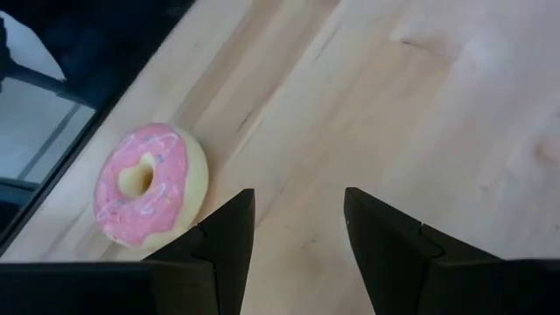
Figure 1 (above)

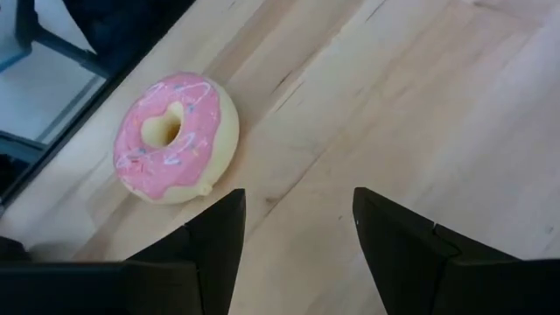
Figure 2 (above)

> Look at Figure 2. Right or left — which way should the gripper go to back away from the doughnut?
right
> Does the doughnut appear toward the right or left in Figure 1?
left
